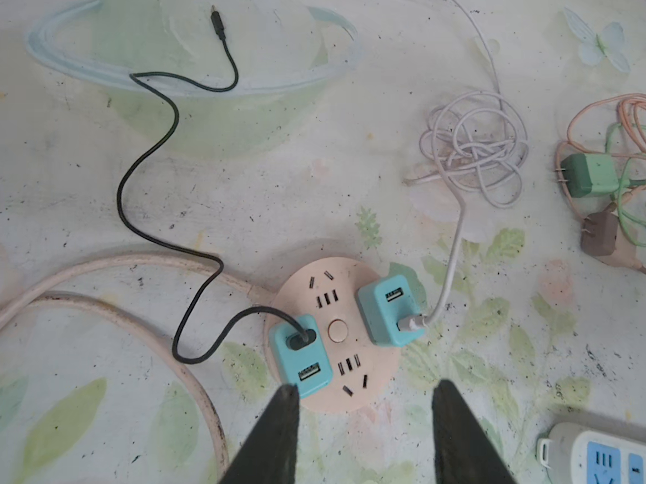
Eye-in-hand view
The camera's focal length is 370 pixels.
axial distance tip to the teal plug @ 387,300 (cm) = 12.4
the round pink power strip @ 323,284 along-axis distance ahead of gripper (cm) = 15.7
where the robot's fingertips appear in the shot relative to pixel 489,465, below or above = above
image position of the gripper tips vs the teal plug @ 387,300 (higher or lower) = lower
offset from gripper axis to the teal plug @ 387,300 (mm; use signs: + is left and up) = [-11, -78]
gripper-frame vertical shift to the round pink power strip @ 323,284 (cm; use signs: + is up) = -9.3
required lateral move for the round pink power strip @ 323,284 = left
